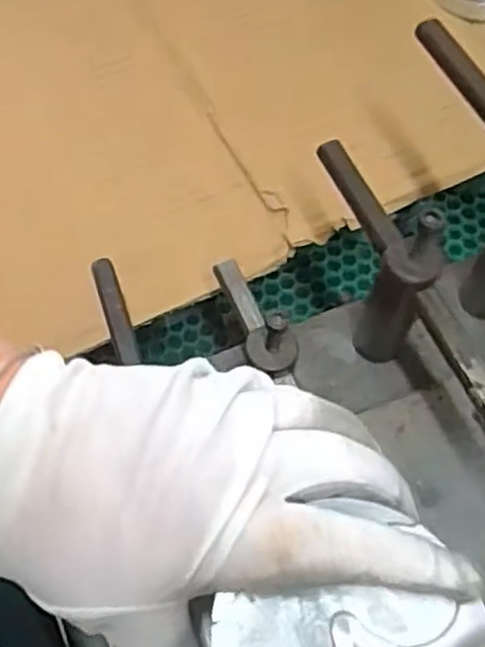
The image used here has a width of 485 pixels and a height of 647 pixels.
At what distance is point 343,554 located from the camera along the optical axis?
0.222 meters

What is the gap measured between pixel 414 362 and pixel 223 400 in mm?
152

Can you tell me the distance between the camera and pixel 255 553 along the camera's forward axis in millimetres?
224

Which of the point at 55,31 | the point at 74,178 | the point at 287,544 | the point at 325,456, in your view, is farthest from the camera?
the point at 55,31

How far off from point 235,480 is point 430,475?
0.146 meters

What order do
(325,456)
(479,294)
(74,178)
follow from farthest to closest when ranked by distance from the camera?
1. (74,178)
2. (479,294)
3. (325,456)

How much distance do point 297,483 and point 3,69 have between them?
37.7 centimetres

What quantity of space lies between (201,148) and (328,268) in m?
0.139

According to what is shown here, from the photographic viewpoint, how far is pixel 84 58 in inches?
19.25

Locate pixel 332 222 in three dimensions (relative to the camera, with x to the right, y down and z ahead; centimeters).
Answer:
(5.1, -5.9, 43.7)

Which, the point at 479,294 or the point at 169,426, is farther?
the point at 479,294

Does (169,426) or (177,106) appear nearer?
(169,426)

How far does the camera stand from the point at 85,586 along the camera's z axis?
0.767 feet

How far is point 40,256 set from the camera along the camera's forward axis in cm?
42.2

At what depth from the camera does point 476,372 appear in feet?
0.980

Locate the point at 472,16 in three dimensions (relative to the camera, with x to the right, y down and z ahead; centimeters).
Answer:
(15.4, -20.7, 51.0)

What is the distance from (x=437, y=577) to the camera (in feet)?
0.744

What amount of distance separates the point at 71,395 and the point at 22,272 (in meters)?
0.185

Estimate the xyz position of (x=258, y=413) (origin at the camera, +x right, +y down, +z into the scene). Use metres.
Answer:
(0.005, 0.030, 0.254)

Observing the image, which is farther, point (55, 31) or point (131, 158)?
point (55, 31)

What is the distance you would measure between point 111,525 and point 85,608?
0.110ft

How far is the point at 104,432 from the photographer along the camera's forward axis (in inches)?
9.55

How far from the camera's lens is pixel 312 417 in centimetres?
26.1
